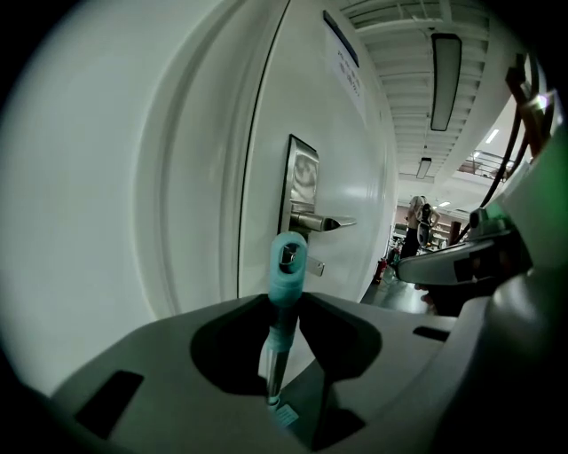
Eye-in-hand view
Relative to the camera, the surface at [209, 126] sits at a depth of 10.0 cm.
Relative to the camera, the mop handle at [287, 266] sits at a depth of 8.8 cm.
Relative to the camera, the white door at [342, 160] sits at a depth of 30.6 cm.
Relative to the camera, the surface at [198, 210] sits at a depth of 11.5 cm.
Relative to the camera, the surface at [224, 170] sits at a depth of 12.9 cm.
Relative to the camera, the surface at [351, 278] sits at a depth of 63.2 cm.
The surface at [332, 270] lies at roughly 39.8 cm from the camera.
